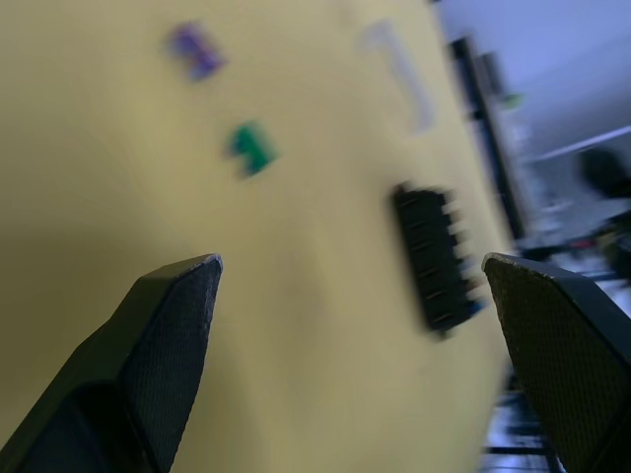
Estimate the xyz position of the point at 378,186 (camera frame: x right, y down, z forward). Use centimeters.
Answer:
(4.2, -3.3, 25.3)

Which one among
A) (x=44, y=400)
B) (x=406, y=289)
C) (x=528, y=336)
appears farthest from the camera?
(x=406, y=289)

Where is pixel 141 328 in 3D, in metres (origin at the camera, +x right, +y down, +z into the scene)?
(-0.027, 0.015, 0.061)

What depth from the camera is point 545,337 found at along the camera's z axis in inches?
2.90

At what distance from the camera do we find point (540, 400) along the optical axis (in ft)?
0.25

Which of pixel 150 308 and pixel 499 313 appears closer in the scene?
pixel 150 308

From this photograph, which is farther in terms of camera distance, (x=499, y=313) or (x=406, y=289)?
(x=406, y=289)

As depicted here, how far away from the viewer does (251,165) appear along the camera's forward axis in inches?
5.91

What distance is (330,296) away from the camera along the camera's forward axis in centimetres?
17.0

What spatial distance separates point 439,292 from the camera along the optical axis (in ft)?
0.79

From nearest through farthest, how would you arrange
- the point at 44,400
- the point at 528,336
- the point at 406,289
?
1. the point at 44,400
2. the point at 528,336
3. the point at 406,289

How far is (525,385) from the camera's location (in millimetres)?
82

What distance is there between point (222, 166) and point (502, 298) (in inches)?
4.01

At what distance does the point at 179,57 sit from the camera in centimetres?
14.2

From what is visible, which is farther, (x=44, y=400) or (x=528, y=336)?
(x=528, y=336)

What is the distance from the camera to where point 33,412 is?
0.175 ft

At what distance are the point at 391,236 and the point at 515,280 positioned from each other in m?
0.16

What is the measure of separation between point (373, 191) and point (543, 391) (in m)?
0.18

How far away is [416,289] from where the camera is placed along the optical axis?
0.25 m

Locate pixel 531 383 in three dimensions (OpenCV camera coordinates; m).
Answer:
(0.045, 0.030, 0.079)

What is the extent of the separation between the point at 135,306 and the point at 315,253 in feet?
0.36

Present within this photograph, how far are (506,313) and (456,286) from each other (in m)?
0.16

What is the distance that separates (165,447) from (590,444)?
7.1 cm
